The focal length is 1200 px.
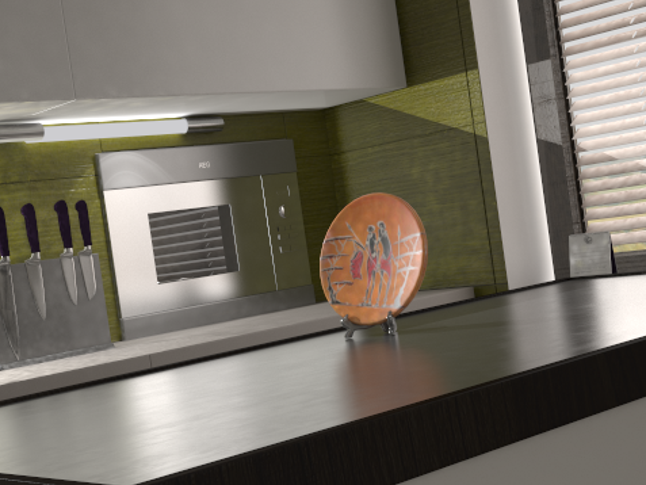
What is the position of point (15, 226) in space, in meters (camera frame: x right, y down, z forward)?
(-0.72, -0.04, 2.75)

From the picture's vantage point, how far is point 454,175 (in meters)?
3.20

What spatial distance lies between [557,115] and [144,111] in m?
1.06

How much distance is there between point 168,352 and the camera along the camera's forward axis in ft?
8.06

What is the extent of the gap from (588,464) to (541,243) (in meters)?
2.16

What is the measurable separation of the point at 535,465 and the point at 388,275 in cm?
62

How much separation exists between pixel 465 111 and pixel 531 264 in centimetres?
43

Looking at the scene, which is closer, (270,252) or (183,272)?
(183,272)

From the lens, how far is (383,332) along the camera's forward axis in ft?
5.50

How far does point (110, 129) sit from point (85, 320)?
0.51 m

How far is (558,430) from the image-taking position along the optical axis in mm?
1074

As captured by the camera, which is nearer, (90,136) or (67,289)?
(67,289)

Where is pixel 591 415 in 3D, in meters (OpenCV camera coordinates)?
(0.24, 0.16, 1.10)

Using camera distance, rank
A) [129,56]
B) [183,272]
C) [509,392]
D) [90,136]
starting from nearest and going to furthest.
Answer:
[509,392] → [129,56] → [90,136] → [183,272]

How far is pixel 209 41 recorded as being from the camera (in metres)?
2.79

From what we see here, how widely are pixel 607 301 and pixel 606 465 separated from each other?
59 centimetres

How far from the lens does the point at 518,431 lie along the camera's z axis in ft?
3.37

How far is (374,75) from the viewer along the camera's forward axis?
3.17 m

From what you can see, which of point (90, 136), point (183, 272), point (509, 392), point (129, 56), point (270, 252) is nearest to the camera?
point (509, 392)

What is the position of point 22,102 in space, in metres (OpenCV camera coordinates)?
(-0.61, -0.29, 2.42)

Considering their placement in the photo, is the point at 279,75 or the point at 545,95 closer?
the point at 279,75

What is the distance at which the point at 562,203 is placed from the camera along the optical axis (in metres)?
3.16

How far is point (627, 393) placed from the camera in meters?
1.15
